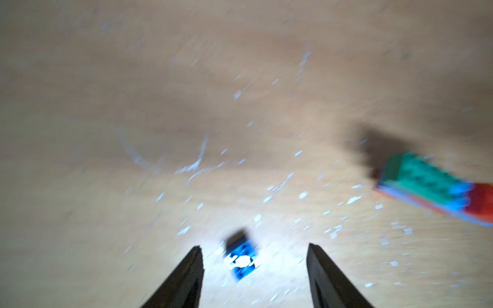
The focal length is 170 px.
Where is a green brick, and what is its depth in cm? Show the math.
Position in the image: (411, 175)
Opposite edges: (416, 195), (428, 163)
Apparent span = √((428 − 416)² + (195 − 163)²) = 34 px
Actual span ≈ 3.4 cm
Depth = focal length × actual span ÷ apparent span = 170 × 3.4 ÷ 34 = 17.0 cm
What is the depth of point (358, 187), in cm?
24.9
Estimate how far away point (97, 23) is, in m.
0.196
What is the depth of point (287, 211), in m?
0.230
